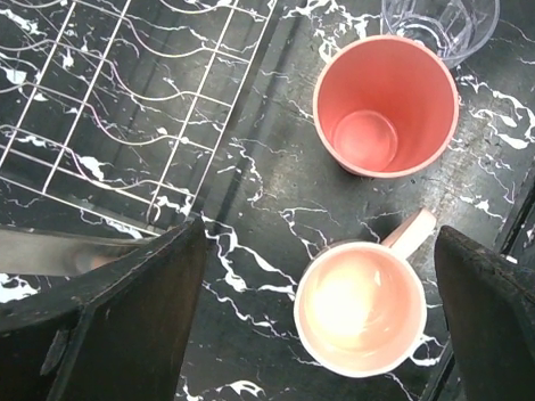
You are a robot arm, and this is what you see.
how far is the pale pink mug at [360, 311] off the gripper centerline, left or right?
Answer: right: 3.3 cm
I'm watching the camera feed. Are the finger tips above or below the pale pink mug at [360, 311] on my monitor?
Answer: above
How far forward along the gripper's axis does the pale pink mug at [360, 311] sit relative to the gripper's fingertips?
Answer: 7.6 cm
